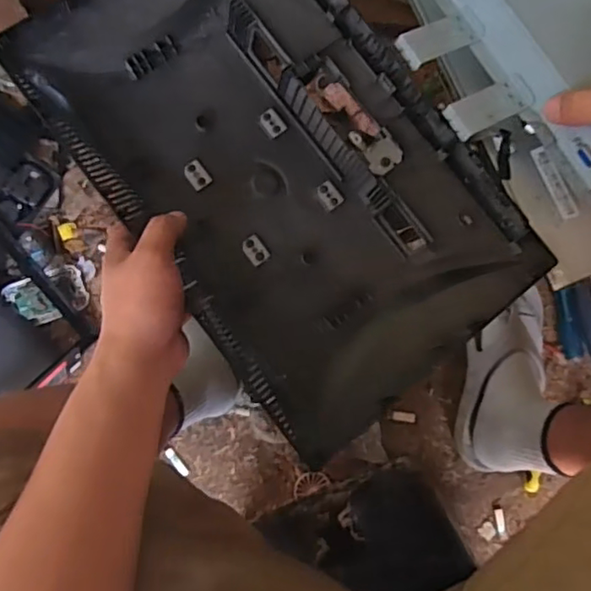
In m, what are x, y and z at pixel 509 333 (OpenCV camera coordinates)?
(0.277, 0.049, 0.761)

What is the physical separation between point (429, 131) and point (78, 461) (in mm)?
338

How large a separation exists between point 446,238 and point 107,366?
0.833ft

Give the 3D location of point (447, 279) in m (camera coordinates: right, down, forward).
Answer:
(0.117, -0.012, 0.450)

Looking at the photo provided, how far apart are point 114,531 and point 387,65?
1.229 feet

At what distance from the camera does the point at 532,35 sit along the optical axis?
39.4cm

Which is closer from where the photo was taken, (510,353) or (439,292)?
(439,292)

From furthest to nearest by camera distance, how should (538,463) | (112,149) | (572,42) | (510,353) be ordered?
(510,353) → (538,463) → (112,149) → (572,42)

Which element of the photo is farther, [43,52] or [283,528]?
[283,528]

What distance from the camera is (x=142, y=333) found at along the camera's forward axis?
36.2 centimetres

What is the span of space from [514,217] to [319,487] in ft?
1.623

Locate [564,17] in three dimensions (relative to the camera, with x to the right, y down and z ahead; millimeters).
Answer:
(188, -195, 400)

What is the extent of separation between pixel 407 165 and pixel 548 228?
0.395 ft

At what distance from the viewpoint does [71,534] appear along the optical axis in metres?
0.309

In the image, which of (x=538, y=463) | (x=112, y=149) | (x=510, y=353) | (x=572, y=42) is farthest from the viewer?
(x=510, y=353)

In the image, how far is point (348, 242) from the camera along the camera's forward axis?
46.9 cm

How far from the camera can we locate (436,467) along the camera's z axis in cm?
81.1

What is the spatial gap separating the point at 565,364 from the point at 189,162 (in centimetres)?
62.0

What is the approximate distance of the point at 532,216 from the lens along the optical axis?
1.492ft

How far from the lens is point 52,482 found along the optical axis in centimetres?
31.6

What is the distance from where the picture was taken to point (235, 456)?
826 millimetres

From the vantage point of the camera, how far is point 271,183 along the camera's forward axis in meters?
0.466

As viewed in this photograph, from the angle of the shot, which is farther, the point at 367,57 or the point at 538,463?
the point at 538,463
